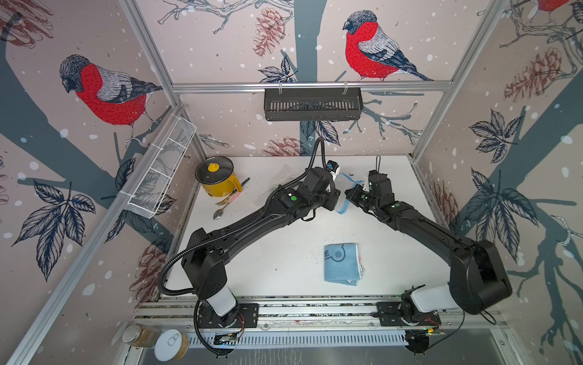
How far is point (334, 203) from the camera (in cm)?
68.2
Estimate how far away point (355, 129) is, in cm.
115.2
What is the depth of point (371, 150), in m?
1.248
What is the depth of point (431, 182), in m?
1.119
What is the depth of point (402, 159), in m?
1.221
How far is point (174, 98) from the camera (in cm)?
95.8
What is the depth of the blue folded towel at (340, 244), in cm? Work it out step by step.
Edges: (324, 245), (357, 244)
Physical size ≈ 12.8 cm
Apparent size = sqrt((357 - 324)^2 + (245 - 244)^2) = 33 px
Focal length ≈ 220 px
Distance from the camera = focal length * physical size / apparent size = 220 * 12.8 / 33 = 85.3 cm
